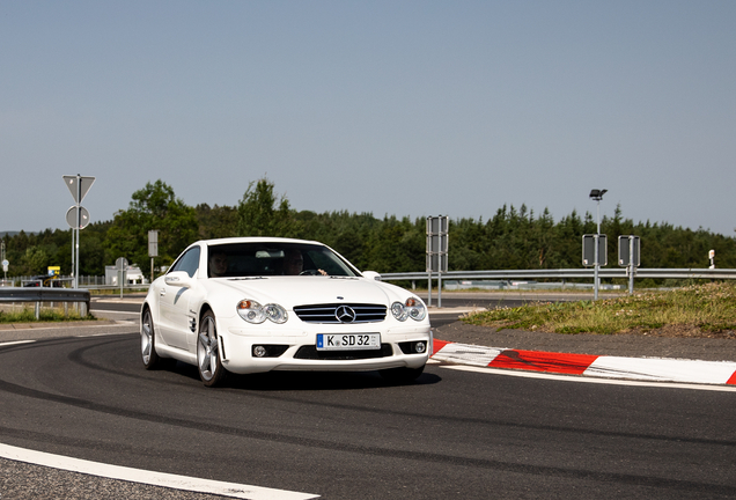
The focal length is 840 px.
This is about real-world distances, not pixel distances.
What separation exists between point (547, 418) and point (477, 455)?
1402 mm

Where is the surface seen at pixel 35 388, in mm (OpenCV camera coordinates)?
(-3053, 1269, 7695)

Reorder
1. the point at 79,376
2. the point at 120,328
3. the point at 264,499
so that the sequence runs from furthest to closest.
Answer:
the point at 120,328, the point at 79,376, the point at 264,499

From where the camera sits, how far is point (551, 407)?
21.1 ft

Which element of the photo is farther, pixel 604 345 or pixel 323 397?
pixel 604 345

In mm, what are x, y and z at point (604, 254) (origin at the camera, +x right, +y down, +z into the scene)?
(6738, 115, 23875)

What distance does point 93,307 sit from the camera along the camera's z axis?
3073 cm

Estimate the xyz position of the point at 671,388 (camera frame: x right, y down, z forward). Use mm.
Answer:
(2677, 1219, 7391)

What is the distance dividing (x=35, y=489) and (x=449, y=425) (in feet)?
9.02

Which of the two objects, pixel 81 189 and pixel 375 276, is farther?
pixel 81 189

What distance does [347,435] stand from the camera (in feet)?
17.5

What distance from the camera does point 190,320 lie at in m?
8.31

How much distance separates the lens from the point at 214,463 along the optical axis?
14.9 ft

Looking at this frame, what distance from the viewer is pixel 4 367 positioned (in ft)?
31.1

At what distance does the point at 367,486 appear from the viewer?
13.3 ft

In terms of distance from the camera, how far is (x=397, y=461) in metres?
4.59

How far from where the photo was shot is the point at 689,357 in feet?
27.1

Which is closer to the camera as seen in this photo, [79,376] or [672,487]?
[672,487]

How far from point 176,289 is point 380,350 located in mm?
2666

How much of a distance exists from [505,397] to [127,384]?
3567 mm

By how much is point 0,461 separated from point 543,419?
3.52 metres

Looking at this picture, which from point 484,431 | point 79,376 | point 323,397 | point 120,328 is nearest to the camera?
point 484,431

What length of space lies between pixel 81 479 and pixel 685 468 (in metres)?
3.11
